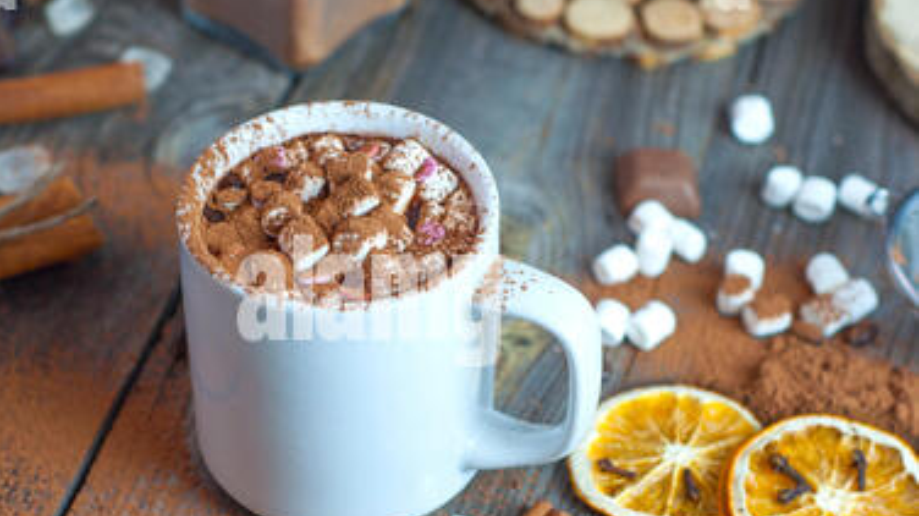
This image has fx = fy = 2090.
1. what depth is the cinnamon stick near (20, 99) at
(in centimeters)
70.4 centimeters
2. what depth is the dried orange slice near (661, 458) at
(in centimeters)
59.7 centimeters
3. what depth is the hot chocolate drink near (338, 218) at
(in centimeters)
55.1 centimeters
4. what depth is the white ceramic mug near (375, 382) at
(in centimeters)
54.0 centimeters
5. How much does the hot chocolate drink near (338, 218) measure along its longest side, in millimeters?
73 millimeters
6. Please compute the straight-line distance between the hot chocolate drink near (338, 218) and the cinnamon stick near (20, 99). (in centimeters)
19.5 centimeters
